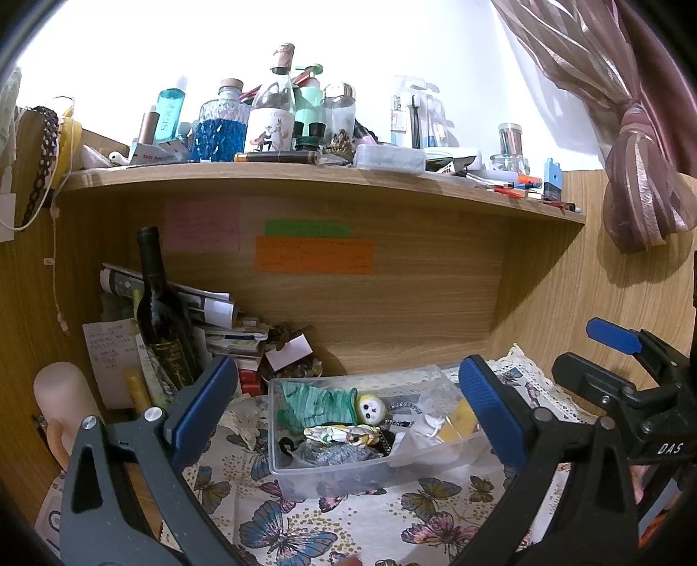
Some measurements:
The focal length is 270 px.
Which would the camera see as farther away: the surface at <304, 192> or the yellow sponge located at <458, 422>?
the surface at <304, 192>
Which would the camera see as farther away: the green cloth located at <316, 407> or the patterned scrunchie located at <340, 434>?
the green cloth
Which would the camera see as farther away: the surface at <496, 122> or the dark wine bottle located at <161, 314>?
the surface at <496, 122>
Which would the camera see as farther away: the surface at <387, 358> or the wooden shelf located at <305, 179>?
the surface at <387, 358>
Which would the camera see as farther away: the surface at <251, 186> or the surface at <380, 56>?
the surface at <380, 56>
